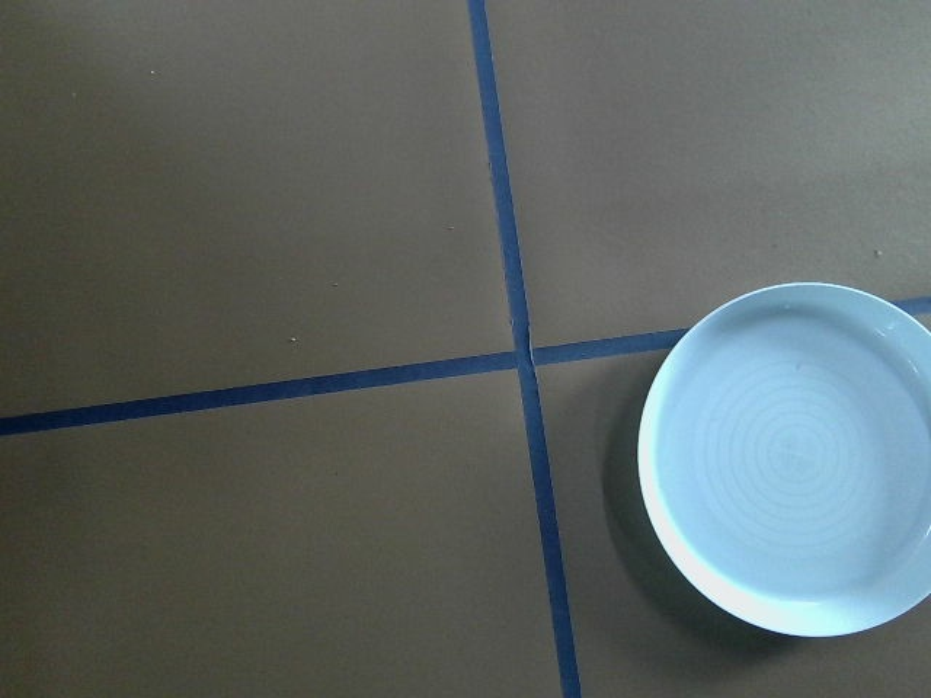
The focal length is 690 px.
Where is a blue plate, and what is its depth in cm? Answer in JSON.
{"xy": [787, 422], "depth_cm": 36.9}
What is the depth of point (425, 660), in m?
0.360
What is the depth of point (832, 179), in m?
0.387
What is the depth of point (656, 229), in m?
0.385
